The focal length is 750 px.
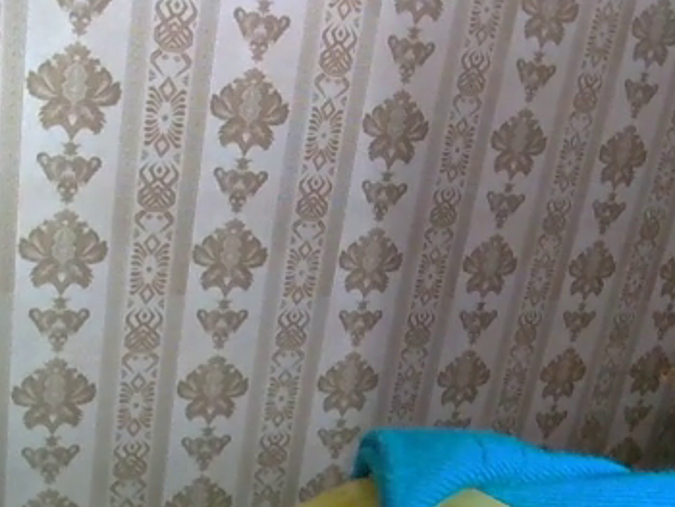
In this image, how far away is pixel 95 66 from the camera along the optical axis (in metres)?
0.596

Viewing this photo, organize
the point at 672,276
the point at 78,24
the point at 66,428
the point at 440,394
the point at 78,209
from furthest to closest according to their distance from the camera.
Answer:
the point at 672,276 > the point at 440,394 > the point at 66,428 > the point at 78,209 > the point at 78,24

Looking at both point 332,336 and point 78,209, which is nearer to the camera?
point 78,209

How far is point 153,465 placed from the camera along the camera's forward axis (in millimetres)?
735

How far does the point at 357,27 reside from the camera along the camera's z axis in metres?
0.659

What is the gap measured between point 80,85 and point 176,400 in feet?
0.987

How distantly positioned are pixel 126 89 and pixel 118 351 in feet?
0.764

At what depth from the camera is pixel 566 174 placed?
792mm

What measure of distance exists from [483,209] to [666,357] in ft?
1.227

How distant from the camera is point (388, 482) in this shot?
0.085m

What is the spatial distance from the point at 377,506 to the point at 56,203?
1.938ft

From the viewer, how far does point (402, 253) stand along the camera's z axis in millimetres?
754

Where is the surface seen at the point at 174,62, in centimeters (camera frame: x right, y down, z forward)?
(-13.1, -15.5, 61.6)

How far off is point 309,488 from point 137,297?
0.961 feet

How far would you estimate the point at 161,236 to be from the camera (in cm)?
66.2

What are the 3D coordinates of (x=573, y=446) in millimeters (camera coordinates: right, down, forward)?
(301, 245, 940)

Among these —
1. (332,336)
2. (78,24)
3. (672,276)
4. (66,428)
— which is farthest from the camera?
(672,276)

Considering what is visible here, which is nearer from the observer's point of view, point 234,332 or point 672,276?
point 234,332

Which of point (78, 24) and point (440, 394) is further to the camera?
point (440, 394)

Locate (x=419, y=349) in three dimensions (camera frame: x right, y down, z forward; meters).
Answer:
(0.088, 0.103, 0.803)

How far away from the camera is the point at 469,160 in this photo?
74.4 cm

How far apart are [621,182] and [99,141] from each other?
551 millimetres

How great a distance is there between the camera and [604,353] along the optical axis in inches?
35.59
